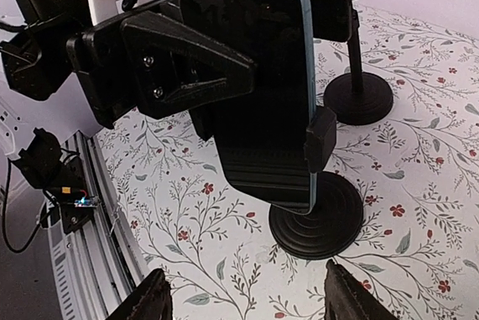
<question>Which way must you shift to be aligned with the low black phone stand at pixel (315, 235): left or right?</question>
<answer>right</answer>
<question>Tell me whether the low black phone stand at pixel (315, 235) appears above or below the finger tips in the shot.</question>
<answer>above</answer>
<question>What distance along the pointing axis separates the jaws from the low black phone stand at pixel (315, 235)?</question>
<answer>about 15.3 centimetres</answer>
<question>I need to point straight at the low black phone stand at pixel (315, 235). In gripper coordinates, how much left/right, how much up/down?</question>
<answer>7.7 centimetres to the right and 13.3 centimetres down</answer>
